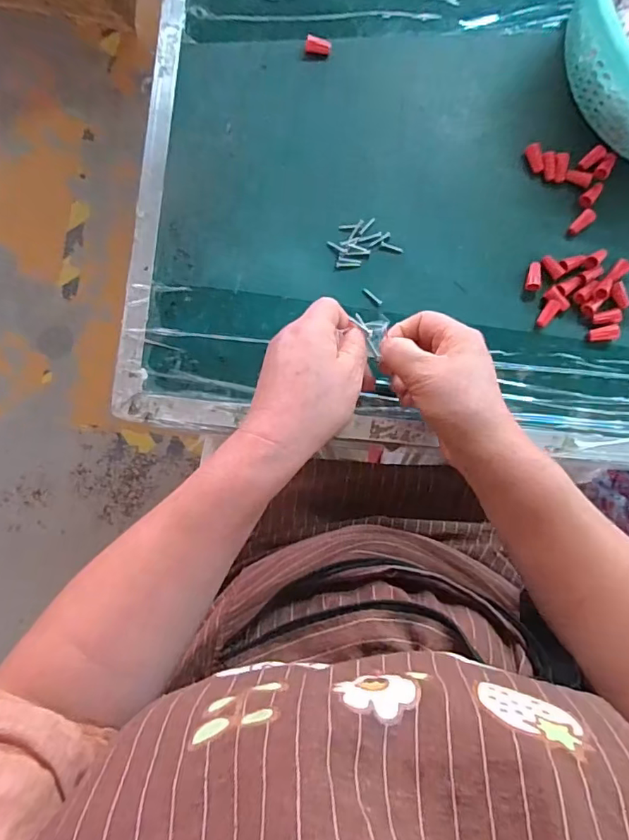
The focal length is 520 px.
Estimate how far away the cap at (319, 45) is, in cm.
46.9
